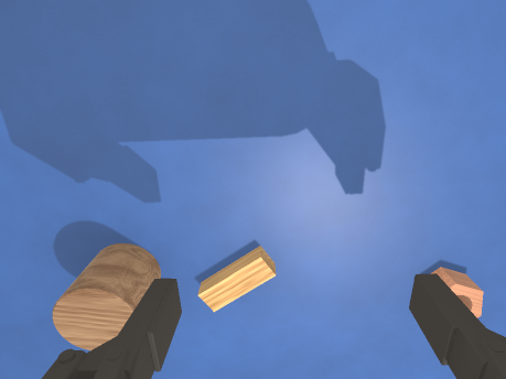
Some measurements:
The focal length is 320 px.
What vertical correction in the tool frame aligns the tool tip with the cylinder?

1.7 cm down

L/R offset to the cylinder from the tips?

10.1 cm to the left

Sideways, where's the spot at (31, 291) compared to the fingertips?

18.1 cm to the left

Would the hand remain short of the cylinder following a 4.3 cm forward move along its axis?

No

